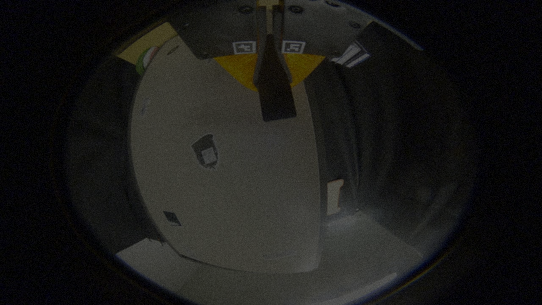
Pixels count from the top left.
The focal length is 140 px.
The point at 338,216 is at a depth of 37.1 inches.
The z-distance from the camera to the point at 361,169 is 32.3 inches.
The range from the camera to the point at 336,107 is 30.1 inches.
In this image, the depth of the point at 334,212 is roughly 36.3 inches.
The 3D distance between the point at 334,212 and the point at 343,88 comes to 41.7 inches.
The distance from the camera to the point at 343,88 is 28.5 inches.
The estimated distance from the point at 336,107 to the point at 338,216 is 39.6 inches.
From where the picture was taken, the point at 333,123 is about 31.7 inches away.
